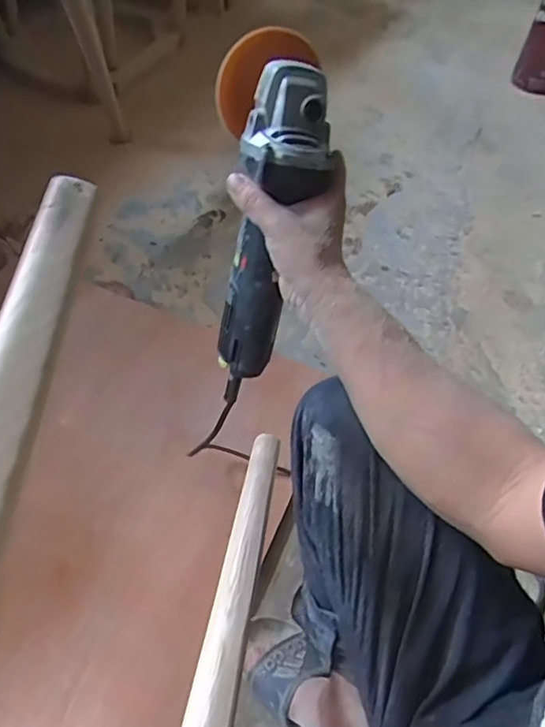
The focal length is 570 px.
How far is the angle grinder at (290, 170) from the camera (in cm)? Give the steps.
Edges: (259, 28), (259, 375)
Physical span ≈ 31.5 cm
Span in pixels = 375 − 28 = 347 px
Distance from the camera = focal length × physical span / span in pixels = 570 × 31.5 / 347 = 51.7 cm
